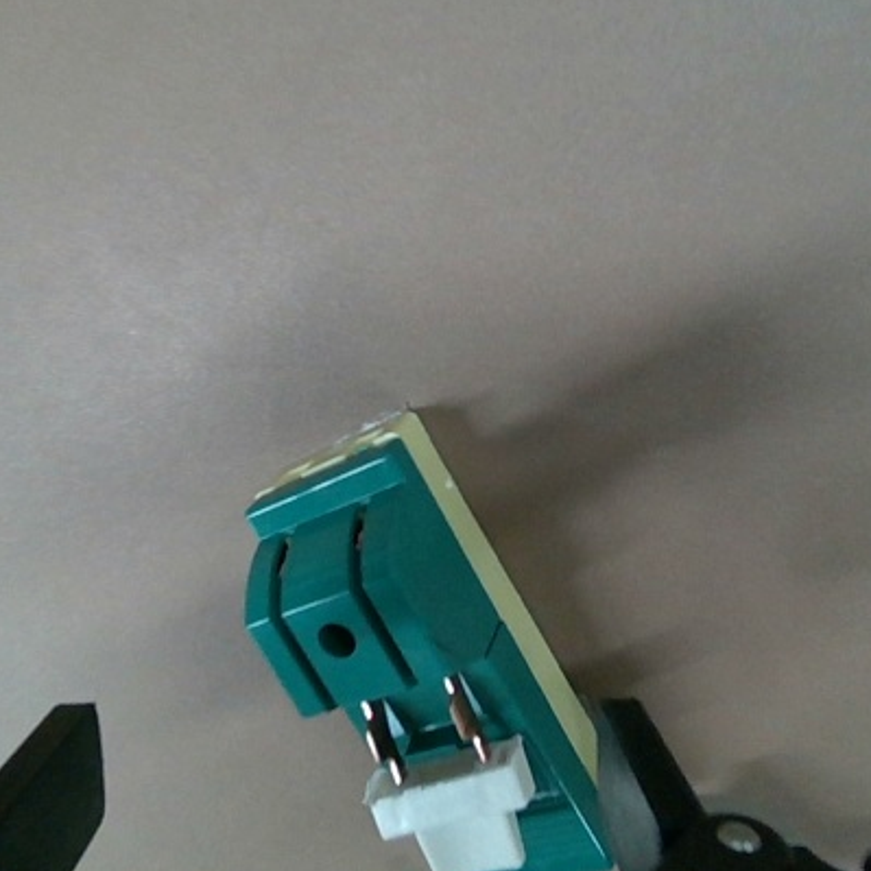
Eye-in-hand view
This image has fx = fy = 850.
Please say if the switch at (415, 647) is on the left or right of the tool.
right
